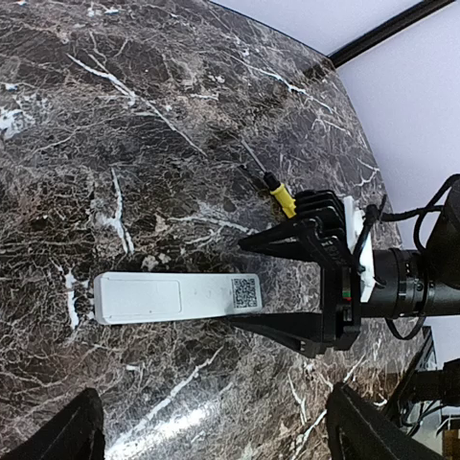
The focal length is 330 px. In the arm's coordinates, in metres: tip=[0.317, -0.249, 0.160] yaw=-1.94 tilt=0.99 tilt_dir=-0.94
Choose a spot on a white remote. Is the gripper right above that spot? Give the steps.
White remote: at (127, 297)
Going straight down, the gripper lands at: (80, 371)
Offset right in the picture ≈ 0.025 m
Offset up in the picture ≈ 0.052 m
Picture right, in the arm's axes = (cos(yaw), sin(yaw)) = (cos(-1.94), sin(-1.94)) = (-0.361, -0.933)
Picture up, in the arm's axes = (-sin(yaw), cos(yaw)) = (0.933, -0.361)
Move = offset right × picture right + offset up × picture up = 0.025 × (-0.361, -0.933) + 0.052 × (0.933, -0.361) = (0.039, -0.042) m
Goal = tip + move = (0.317, -0.249) + (0.039, -0.042) = (0.356, -0.291) m
Distance to move = √(0.039² + (-0.042)²) = 0.057 m
Lined up (within 0.02 m)? 0.057 ≥ 0.02, so no
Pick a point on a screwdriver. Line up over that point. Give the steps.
Screwdriver: at (277, 187)
Going straight down, the gripper lands at: (80, 371)
Offset right in the picture ≈ 0.196 m
Offset up in the picture ≈ 0.194 m
Picture right, in the arm's axes = (cos(yaw), sin(yaw)) = (cos(-1.94), sin(-1.94)) = (-0.361, -0.933)
Picture up, in the arm's axes = (-sin(yaw), cos(yaw)) = (0.933, -0.361)
Move = offset right × picture right + offset up × picture up = 0.196 × (-0.361, -0.933) + 0.194 × (0.933, -0.361) = (0.110, -0.253) m
Goal = tip + move = (0.317, -0.249) + (0.110, -0.253) = (0.427, -0.502) m
Distance to move = √(0.110² + (-0.253)²) = 0.276 m
Lined up to begin with (within 0.02 m)? 0.276 ≥ 0.02, so no
